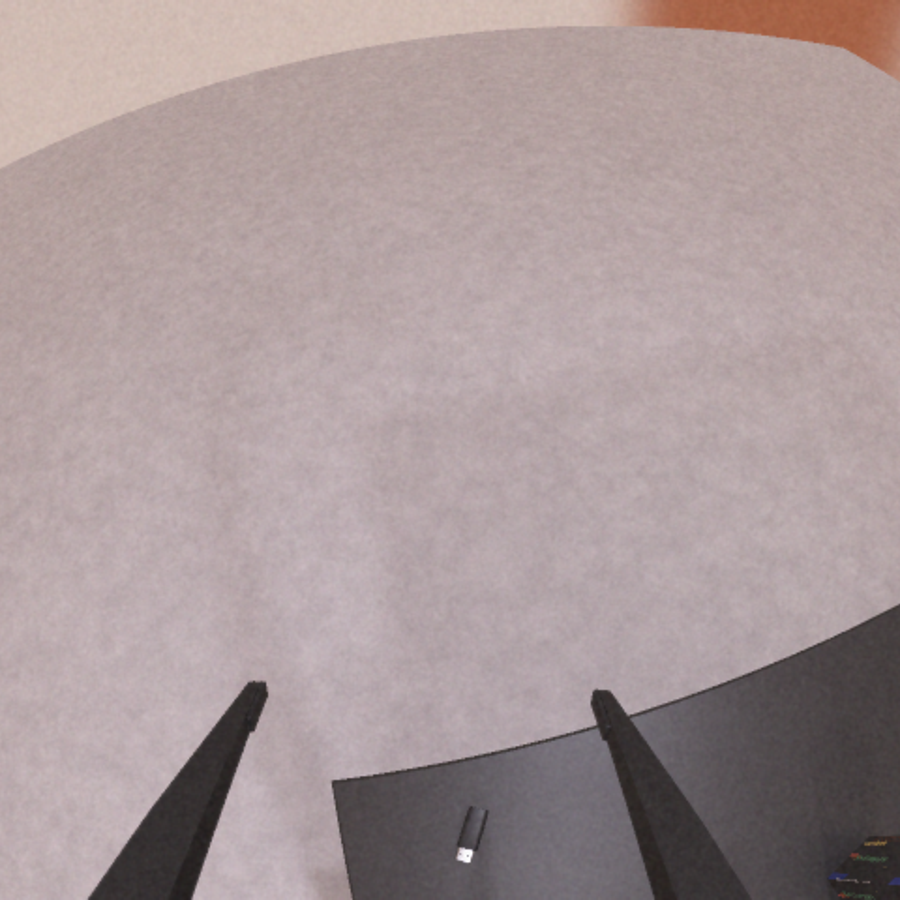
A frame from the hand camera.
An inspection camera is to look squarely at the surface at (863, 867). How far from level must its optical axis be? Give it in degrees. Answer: approx. 0 deg
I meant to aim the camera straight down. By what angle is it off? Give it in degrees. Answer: approx. 35 deg
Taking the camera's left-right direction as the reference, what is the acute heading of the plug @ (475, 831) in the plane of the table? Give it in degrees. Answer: approx. 74 deg
